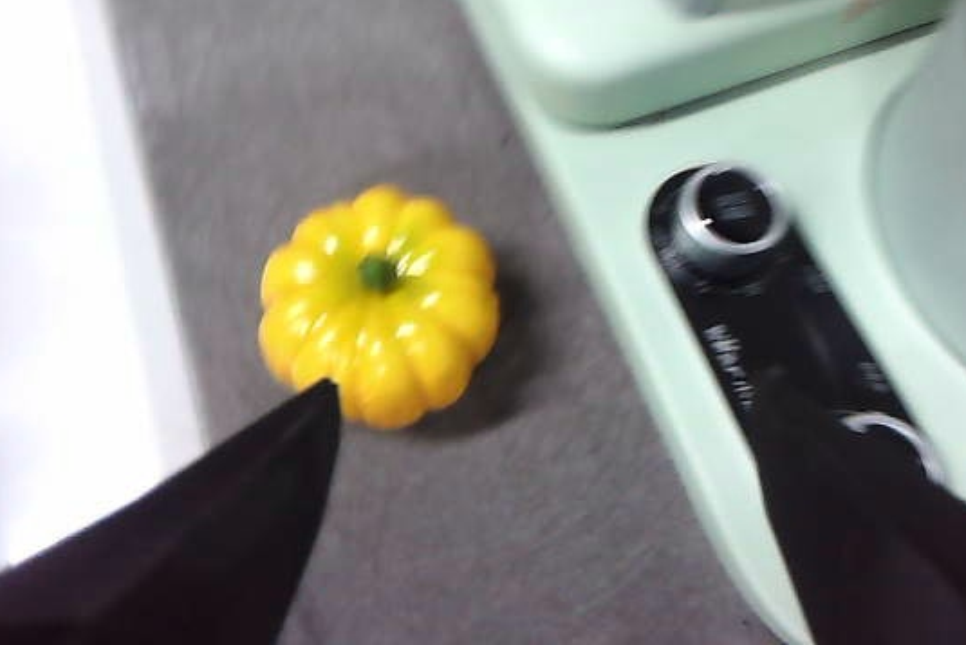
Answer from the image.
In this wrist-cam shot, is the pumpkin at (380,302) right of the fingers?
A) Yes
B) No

B

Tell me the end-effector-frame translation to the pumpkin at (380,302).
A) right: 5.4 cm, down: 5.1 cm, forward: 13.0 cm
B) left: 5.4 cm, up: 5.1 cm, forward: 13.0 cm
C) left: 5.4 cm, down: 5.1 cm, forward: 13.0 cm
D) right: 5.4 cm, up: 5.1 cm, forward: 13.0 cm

C

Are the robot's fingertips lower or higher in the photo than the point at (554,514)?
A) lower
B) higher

B

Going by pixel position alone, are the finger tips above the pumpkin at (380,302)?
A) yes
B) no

B

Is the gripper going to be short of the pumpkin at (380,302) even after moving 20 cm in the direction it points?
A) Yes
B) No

B

